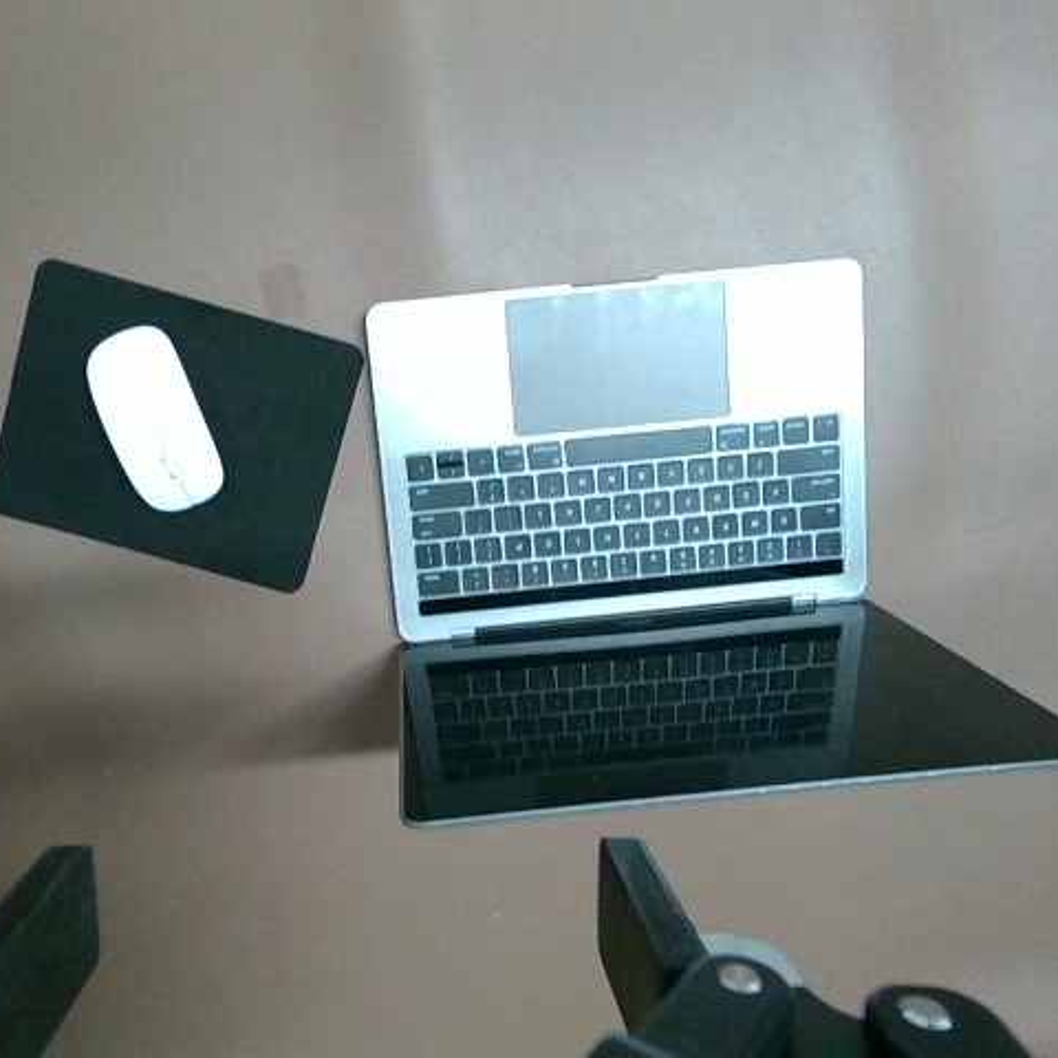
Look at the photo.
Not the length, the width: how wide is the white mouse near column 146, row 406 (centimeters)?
Close to 5.7 centimeters.
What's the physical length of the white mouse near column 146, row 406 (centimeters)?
It comes to about 11.3 centimeters.
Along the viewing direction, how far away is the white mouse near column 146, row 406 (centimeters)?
Roughly 50.7 centimeters from the viewpoint.
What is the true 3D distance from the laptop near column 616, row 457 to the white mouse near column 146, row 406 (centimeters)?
Around 28.7 centimeters, point to point.
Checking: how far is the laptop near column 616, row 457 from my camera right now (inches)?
That's 20.9 inches.
